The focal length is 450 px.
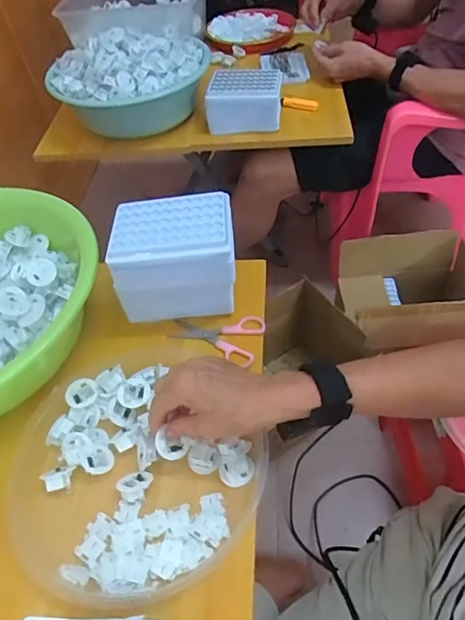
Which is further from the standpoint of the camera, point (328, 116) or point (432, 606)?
point (328, 116)

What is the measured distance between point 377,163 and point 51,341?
2.499 feet

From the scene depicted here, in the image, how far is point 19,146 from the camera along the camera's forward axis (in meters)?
1.179

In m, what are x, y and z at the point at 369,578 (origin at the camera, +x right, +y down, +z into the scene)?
(0.135, 0.263, 0.433)

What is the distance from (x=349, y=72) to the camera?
2.804 ft

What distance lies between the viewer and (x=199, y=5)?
1009 mm

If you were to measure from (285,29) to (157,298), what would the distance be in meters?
0.842

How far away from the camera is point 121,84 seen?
2.393ft

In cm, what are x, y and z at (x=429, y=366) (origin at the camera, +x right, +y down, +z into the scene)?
(16.0, 4.5, 35.7)

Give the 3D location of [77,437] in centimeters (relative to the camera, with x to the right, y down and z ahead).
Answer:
(-15.0, 12.4, 44.3)

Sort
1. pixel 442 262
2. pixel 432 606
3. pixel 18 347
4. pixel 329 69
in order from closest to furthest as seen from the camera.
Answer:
pixel 432 606, pixel 18 347, pixel 329 69, pixel 442 262

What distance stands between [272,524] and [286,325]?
0.411 meters

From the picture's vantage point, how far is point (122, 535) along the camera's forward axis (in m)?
0.399

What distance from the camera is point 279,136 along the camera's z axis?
80.2 cm

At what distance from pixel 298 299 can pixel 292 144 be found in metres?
0.307

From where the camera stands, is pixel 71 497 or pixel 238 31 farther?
pixel 238 31

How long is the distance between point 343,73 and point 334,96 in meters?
0.052

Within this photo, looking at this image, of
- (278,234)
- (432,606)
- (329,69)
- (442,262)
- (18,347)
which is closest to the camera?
(432,606)

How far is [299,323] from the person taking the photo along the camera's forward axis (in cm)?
102.2

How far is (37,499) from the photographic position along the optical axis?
16.74 inches

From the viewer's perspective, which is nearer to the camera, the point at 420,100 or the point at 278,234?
the point at 420,100

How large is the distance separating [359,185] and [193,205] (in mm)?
611

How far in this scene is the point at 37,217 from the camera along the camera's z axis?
57.7 centimetres
